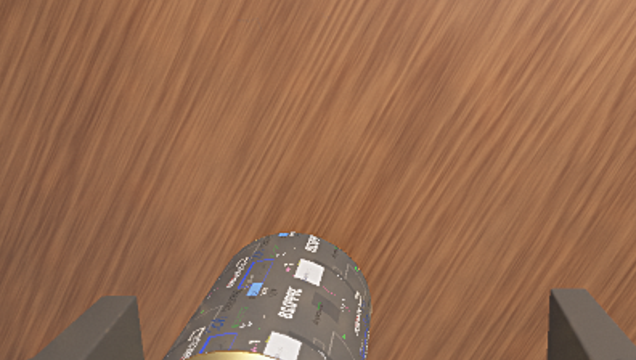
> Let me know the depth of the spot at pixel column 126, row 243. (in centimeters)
31.0 cm
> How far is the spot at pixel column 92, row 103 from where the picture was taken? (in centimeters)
29.3 cm
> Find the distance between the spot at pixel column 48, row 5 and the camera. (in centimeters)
28.3 cm
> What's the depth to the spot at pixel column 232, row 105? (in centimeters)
28.5 cm
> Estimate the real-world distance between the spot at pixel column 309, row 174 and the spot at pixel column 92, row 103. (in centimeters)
10.3 cm
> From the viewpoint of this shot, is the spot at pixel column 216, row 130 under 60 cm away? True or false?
True
